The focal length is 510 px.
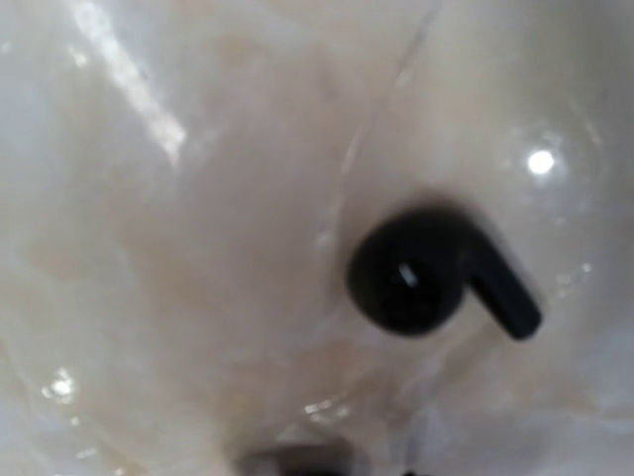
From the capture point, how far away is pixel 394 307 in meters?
0.069

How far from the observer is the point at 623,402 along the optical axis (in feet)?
0.285

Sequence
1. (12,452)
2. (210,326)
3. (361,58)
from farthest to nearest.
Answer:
(12,452) → (210,326) → (361,58)

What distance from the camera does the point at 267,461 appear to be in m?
0.096

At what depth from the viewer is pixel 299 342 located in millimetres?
80

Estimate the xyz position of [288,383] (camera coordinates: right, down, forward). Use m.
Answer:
(-0.004, 0.025, 0.084)

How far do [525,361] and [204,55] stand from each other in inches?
2.73

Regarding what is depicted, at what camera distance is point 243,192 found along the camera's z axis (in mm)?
67

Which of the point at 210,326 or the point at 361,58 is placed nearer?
the point at 361,58

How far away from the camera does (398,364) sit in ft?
0.268

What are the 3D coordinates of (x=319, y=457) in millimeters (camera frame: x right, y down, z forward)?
(1, 43, 95)

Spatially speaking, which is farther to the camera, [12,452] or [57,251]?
[12,452]

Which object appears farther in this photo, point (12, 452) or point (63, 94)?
point (12, 452)

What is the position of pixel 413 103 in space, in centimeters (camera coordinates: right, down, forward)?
(1.2, -1.6, 6.0)

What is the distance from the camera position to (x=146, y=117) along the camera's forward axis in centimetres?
6.2

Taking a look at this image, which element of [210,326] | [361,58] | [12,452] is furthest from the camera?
[12,452]

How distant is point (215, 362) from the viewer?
0.083 meters

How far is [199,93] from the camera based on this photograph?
6.0 cm

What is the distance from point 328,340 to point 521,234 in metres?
0.034

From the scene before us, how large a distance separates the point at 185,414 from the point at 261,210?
0.045 m

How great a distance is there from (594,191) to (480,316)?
2.6 cm
